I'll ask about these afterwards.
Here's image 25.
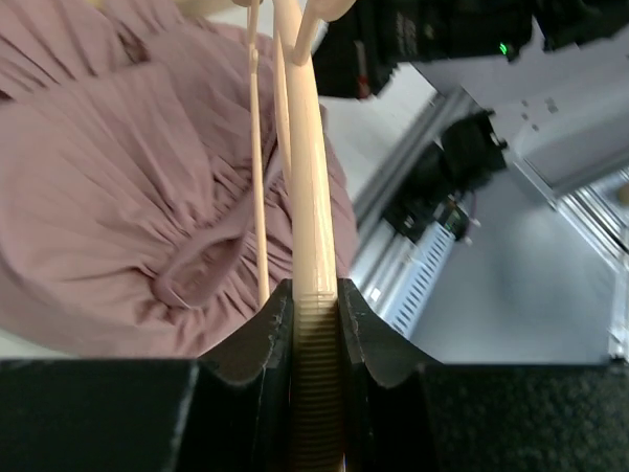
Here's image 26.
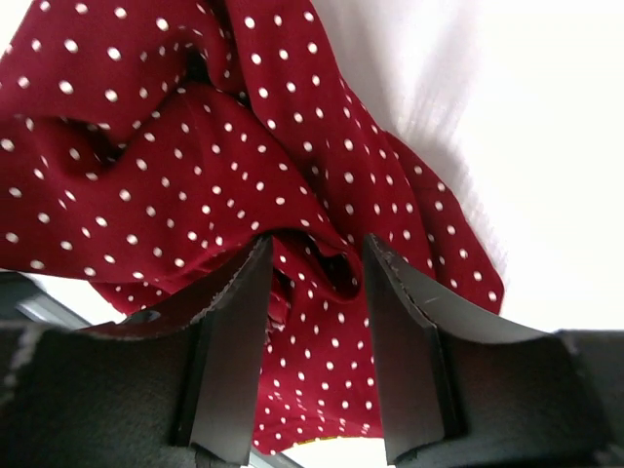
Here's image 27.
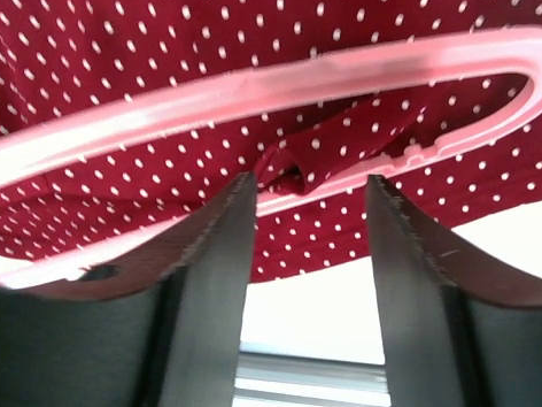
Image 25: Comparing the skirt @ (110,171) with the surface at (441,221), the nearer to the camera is the skirt @ (110,171).
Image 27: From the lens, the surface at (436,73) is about 0.16 m away.
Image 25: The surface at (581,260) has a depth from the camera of 0.79 m.
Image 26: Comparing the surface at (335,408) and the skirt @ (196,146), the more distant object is the surface at (335,408).
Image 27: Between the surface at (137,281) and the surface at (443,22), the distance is 0.18 m.
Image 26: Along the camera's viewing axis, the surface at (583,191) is 0.17 m out.
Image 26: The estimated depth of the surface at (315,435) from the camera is 0.22 m.
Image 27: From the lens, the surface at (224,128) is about 0.23 m away.
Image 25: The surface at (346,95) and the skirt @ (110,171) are 0.21 m apart.
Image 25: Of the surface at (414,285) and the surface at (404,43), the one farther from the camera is the surface at (414,285).
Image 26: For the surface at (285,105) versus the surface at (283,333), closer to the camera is the surface at (285,105).
